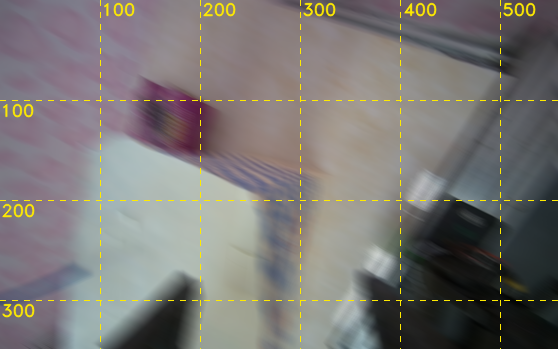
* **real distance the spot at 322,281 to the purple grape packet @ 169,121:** 41.8 cm
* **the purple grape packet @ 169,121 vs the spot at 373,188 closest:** the spot at 373,188
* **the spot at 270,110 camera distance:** 38.9 cm
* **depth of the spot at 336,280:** 35.3 cm
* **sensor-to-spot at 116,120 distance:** 55.7 cm
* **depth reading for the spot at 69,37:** 41.5 cm
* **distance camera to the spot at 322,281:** 36.3 cm
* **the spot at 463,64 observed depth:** 27.8 cm
